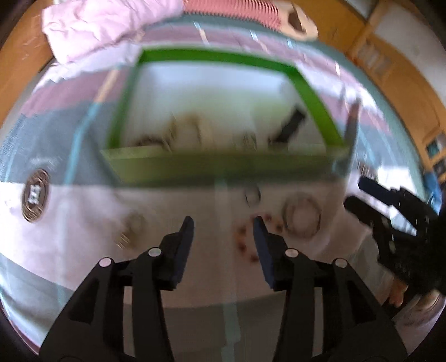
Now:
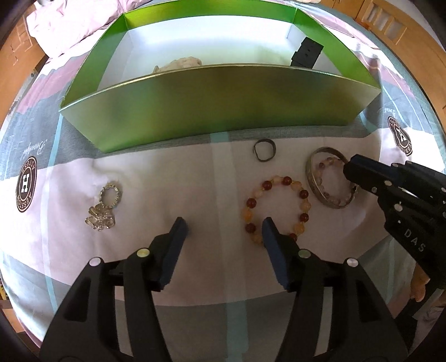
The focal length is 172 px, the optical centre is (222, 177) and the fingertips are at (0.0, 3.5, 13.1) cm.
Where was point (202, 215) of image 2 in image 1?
[206, 239]
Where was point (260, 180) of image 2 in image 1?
[248, 217]
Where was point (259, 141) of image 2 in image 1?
[249, 190]
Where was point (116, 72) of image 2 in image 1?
[137, 112]
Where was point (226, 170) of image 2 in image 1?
[224, 208]
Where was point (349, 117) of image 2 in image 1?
[321, 167]
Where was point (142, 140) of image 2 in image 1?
[160, 179]
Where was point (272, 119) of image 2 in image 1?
[260, 173]
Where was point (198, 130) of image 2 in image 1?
[203, 175]
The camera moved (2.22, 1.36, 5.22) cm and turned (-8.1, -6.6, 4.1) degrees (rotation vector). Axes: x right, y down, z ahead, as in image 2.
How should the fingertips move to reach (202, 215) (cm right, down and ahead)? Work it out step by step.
Same point in image 1: (206, 239)
Lens distortion: small
Without the rotation = (206, 239) rotated by (8.1, 6.6, -4.1) degrees = (230, 213)
Disparity in x = 230 - 202 = 28 px
Pixels from centre = 230 - 222 = 8 px
Depth = (focal length * move right - pixels from centre * move ahead) / disparity = (172 * 2.22 - 8 * 5.22) / 28 = (381.84 - 41.76) / 28 = 340.08 / 28 = 12.1 cm
Right of the camera = (x - centre x) * depth / focal length = (202 - 222) * 12.1 / 172 = -1.4 cm
Down from the camera = (y - centre y) * depth / focal length = (215 - 177) * 12.1 / 172 = 2.7 cm
From the fingertips = (right, down, depth) - fingertips = (-1.4, 2.7, 12.1) - (0.0, 3.5, 13.1) = (-1.4, -0.8, -1.0) cm
If I closed now, would that point be between the fingertips? yes
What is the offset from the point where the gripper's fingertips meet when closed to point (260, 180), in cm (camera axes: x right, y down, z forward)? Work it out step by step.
Same point in image 1: (248, 217)
Lens distortion: small
Without the rotation = (248, 217) rotated by (8.1, 6.6, -4.1) degrees = (270, 190)
Disparity in x = 270 - 260 = 10 px
Pixels from centre = 270 - 222 = 48 px
Depth = (focal length * move right - pixels from centre * move ahead) / disparity = (172 * 2.22 - 48 * 5.22) / 10 = (381.84 - 250.56) / 10 = 131.28 / 10 = 13.1 cm
Right of the camera = (x - centre x) * depth / focal length = (260 - 222) * 13.1 / 172 = 2.9 cm
Down from the camera = (y - centre y) * depth / focal length = (180 - 177) * 13.1 / 172 = 0.2 cm
From the fingertips = (right, down, depth) - fingertips = (2.9, 0.2, 13.1) - (0.0, 3.5, 13.1) = (2.9, -3.3, 0.0) cm
If I closed now, would that point be between the fingertips? no
